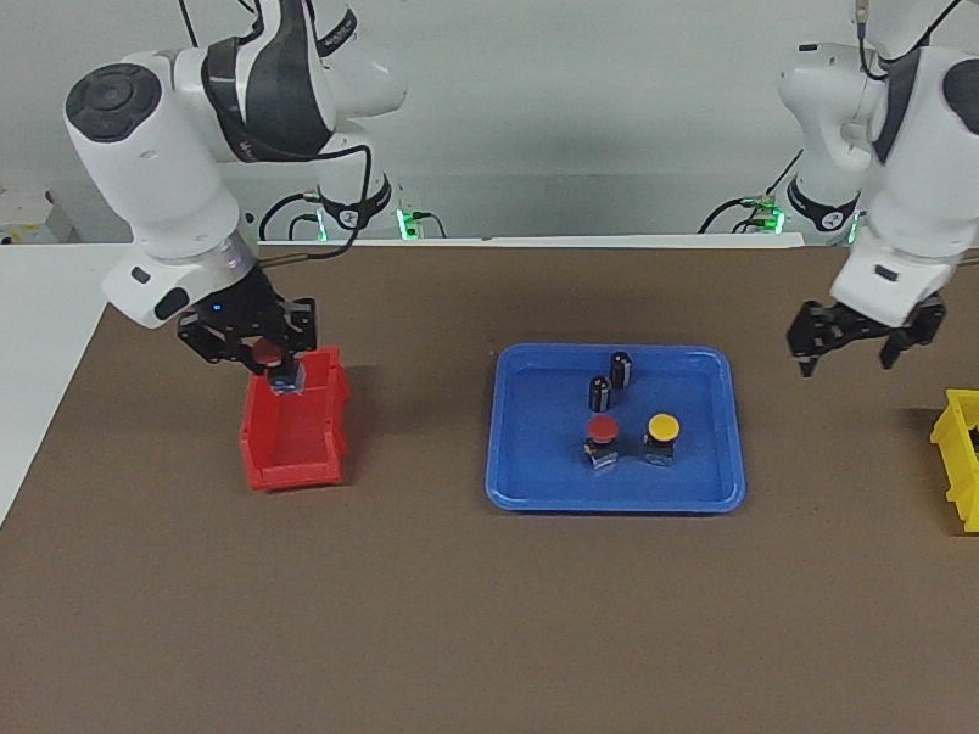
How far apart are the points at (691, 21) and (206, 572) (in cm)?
137.9
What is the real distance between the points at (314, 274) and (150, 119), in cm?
68.4
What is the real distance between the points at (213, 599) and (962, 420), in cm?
95.8
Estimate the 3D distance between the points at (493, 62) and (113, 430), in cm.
108.1
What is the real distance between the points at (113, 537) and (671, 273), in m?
0.864
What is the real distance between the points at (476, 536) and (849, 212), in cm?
85.6
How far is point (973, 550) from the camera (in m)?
0.940
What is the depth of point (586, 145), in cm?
183.2
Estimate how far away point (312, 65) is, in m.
0.614
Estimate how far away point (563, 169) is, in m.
1.874
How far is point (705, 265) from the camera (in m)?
1.224
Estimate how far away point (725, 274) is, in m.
1.217
